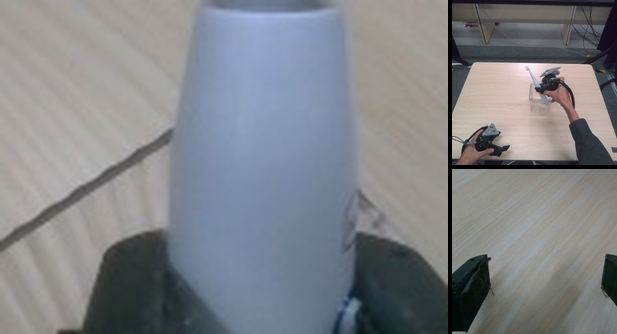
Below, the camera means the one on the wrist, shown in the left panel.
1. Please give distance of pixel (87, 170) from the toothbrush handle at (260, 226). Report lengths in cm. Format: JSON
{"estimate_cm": 18.2}
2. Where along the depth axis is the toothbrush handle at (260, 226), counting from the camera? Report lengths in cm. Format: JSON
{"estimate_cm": 8.4}
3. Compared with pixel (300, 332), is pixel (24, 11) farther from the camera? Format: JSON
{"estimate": true}
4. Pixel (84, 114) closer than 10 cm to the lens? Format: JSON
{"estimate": false}
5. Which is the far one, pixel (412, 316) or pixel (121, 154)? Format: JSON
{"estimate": "pixel (121, 154)"}
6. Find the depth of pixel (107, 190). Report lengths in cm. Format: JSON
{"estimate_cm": 25.4}
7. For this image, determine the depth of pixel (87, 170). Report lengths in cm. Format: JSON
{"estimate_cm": 25.8}
